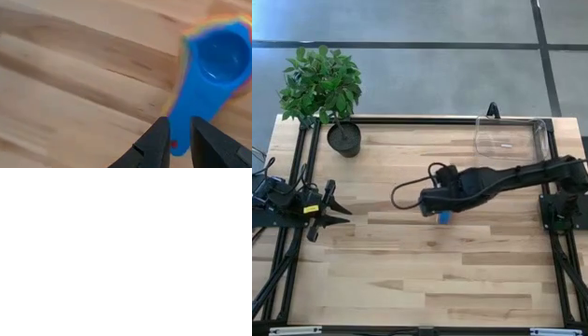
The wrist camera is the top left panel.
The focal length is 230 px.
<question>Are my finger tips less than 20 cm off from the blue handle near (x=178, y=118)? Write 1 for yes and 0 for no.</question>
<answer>1</answer>
